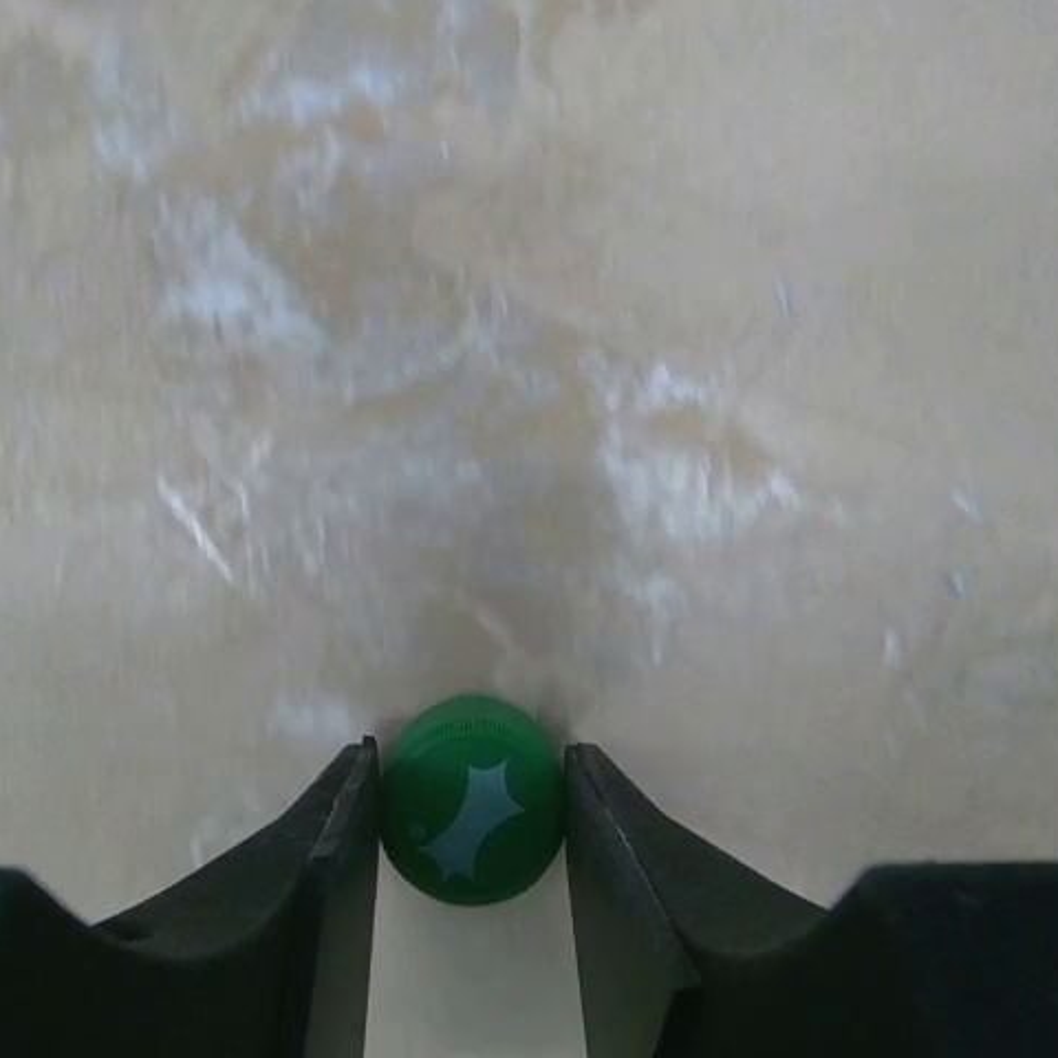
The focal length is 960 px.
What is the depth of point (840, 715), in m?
0.16
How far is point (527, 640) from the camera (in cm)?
15.5
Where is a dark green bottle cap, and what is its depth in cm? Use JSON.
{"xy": [474, 765], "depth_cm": 13.9}
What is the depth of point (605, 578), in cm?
15.4
